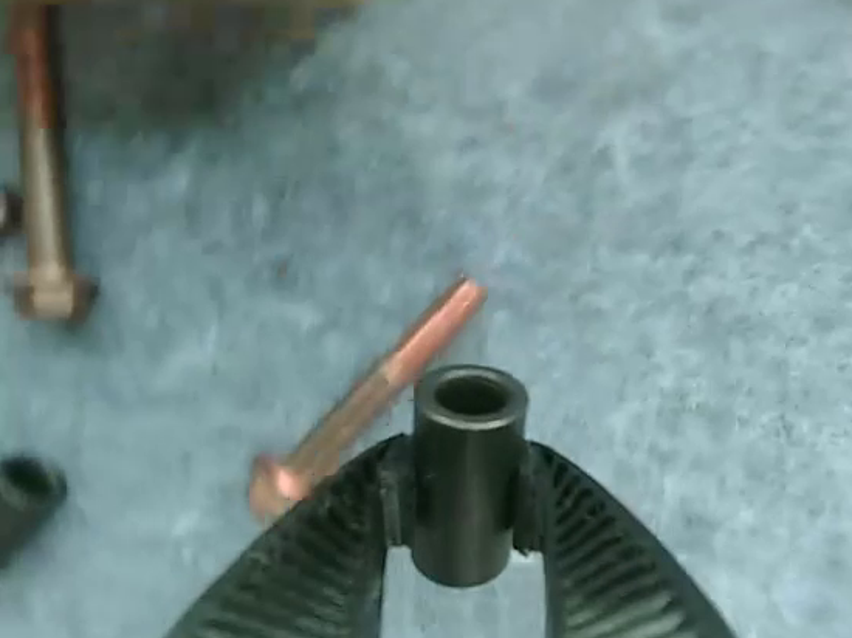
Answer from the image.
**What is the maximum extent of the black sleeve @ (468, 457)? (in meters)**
~0.037 metres.

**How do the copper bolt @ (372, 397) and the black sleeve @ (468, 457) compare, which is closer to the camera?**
The black sleeve.

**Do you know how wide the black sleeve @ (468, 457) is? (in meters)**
~0.017 metres.

